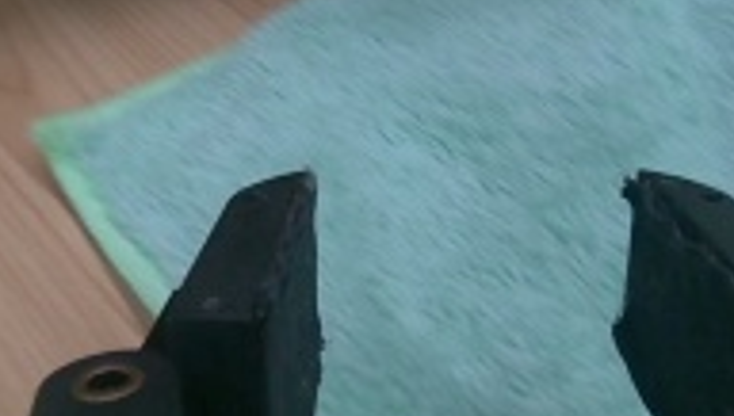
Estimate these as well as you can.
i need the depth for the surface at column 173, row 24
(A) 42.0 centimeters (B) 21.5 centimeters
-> (B)
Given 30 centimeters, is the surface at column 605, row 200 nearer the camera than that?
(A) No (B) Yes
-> (B)
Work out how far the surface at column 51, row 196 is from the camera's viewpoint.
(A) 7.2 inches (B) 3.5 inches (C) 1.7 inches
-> (A)
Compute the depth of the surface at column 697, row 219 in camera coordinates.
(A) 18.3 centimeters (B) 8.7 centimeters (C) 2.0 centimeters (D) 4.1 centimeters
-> (B)
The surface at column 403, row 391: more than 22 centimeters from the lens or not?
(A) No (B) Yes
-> (A)
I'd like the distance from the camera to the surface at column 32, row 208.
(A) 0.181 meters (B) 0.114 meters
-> (A)
